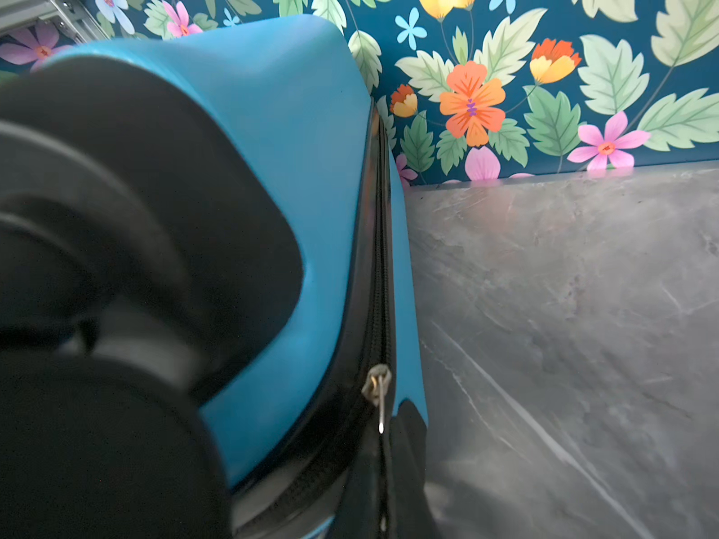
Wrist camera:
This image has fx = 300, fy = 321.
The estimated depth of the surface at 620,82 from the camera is 242 mm.
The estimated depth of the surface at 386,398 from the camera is 94 mm.
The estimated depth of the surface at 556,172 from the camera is 321 mm.
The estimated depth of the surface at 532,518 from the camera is 152 mm.
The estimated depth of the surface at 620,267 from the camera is 210 mm.
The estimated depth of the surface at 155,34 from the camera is 478 mm.
